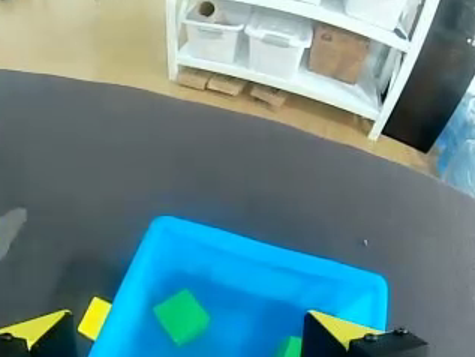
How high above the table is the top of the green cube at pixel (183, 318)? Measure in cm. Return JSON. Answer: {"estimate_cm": 3.4}
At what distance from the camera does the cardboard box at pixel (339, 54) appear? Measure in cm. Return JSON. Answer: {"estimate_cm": 127.1}
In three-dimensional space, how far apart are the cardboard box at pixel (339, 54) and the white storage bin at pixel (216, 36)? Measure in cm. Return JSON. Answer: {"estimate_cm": 58.6}
